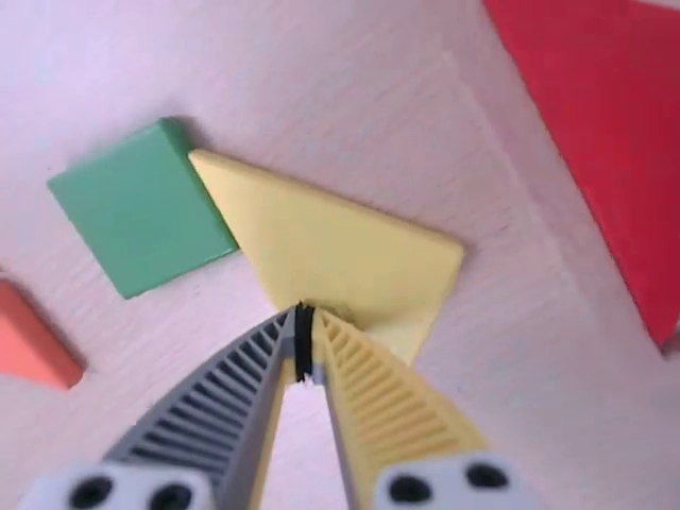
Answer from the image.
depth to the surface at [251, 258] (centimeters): 12.7
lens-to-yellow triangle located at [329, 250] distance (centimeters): 12.4
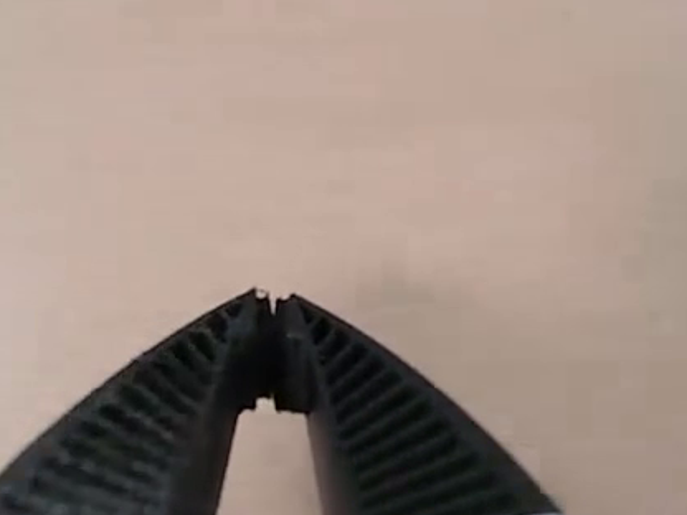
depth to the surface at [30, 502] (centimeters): 8.5
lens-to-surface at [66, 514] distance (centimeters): 8.4
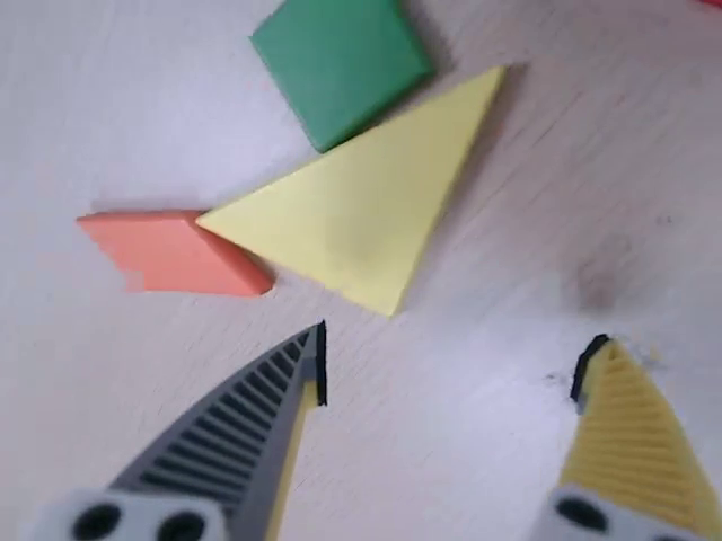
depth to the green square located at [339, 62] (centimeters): 12.7
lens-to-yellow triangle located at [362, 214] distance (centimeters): 14.0
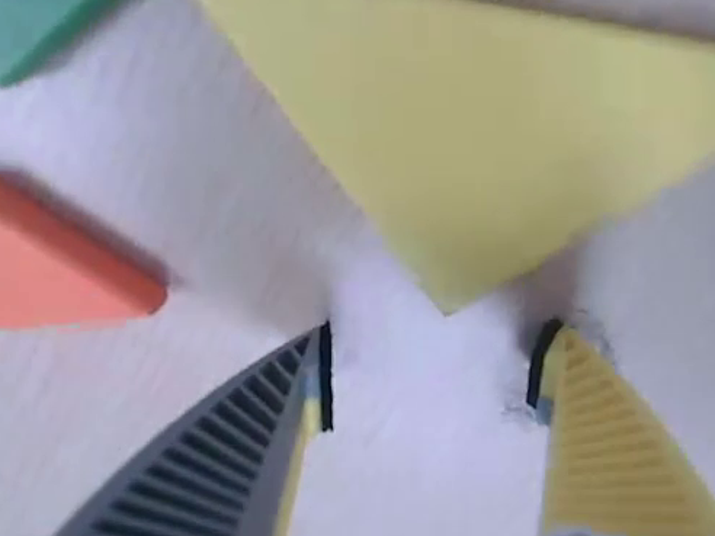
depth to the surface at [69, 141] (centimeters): 11.2
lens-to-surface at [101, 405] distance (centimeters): 13.7
